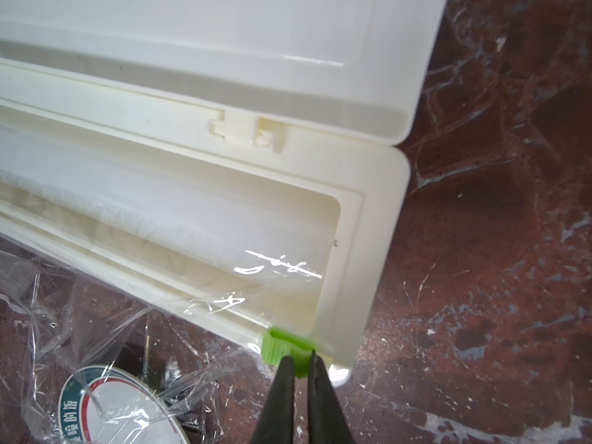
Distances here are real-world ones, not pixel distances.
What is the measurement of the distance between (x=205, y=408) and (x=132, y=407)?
9.0 cm

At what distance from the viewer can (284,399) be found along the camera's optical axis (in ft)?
0.234

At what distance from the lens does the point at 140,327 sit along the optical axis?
0.239 m

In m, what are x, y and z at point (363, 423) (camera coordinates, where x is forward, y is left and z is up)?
(0.184, -0.050, -0.139)

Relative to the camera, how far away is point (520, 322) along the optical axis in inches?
5.70

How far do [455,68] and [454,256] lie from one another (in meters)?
0.100

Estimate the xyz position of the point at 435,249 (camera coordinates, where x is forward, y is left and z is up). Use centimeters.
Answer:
(15.3, -8.6, -1.6)

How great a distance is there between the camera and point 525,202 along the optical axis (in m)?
0.136

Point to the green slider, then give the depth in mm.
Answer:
(282,346), 98 mm

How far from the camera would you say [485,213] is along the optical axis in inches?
5.61

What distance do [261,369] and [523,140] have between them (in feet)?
0.746

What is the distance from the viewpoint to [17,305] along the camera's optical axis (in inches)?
11.73

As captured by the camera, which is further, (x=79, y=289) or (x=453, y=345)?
(x=79, y=289)

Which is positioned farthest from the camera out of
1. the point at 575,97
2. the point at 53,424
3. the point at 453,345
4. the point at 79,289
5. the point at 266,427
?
the point at 53,424

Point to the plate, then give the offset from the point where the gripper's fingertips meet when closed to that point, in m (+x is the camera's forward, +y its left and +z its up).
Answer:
(121, 407), offset (0.167, 0.184, -0.130)

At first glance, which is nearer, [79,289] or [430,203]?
[430,203]

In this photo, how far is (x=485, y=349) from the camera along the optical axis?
152 mm

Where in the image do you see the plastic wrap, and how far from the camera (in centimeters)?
(67,308), 27.0 centimeters

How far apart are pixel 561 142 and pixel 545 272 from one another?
0.215ft

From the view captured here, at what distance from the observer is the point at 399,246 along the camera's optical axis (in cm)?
15.9
